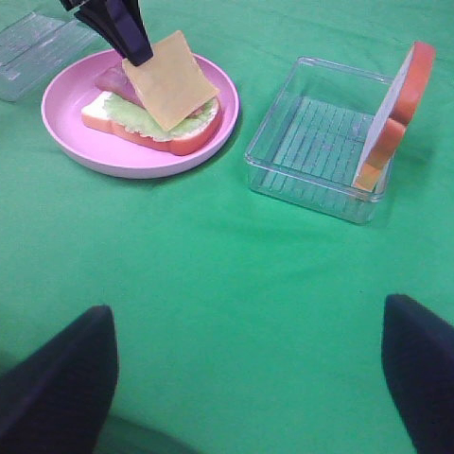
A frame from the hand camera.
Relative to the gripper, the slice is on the left.
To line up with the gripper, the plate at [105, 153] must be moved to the right in this image.
